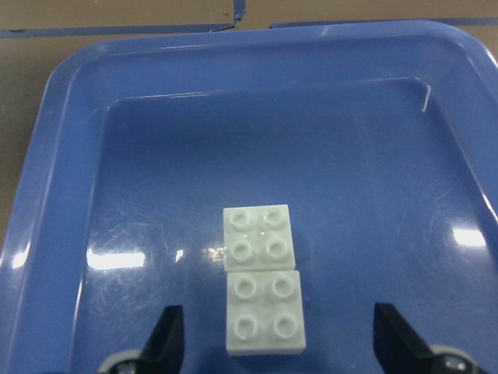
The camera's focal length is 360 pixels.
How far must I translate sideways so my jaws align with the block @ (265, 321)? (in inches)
Left: 0.2 in.
